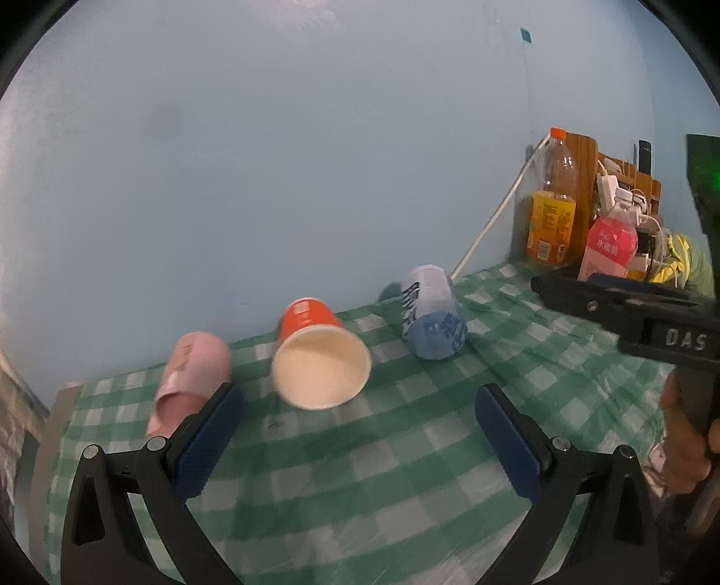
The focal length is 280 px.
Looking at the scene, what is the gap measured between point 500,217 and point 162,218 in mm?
508

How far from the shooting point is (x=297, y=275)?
34.8 cm

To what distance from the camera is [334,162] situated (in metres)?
0.29

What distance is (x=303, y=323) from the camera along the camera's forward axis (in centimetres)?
24.7

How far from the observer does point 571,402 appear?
0.697 ft

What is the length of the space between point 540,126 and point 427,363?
1.612 feet

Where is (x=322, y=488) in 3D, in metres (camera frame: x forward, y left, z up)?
(0.185, 0.028, -0.148)

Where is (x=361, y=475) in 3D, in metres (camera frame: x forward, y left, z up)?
(0.193, -0.003, -0.140)

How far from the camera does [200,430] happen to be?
0.07 meters

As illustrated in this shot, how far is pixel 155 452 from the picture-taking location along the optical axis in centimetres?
5.6

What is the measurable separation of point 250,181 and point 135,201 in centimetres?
14.4

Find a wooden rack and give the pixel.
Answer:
(584, 180)

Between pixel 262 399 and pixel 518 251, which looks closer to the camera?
pixel 262 399

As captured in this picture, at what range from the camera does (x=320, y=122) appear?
0.867ft

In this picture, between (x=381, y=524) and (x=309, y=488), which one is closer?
(x=381, y=524)

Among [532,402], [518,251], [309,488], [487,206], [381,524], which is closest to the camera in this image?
[381,524]

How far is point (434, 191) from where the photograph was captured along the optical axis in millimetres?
359

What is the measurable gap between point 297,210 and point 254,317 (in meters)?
0.15
